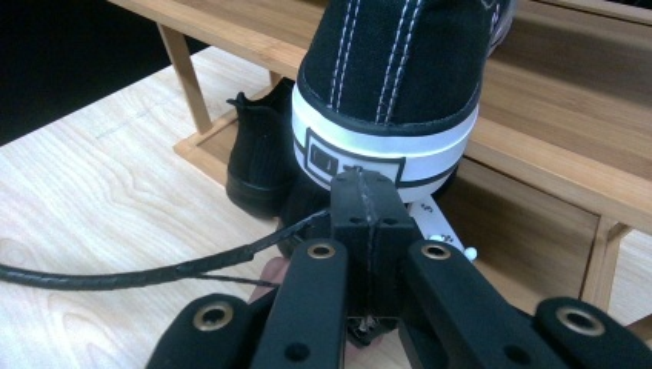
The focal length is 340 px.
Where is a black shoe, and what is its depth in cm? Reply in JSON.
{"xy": [262, 174], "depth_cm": 30.4}
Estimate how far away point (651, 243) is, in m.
0.34
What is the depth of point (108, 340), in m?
0.27
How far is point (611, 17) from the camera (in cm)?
24.9
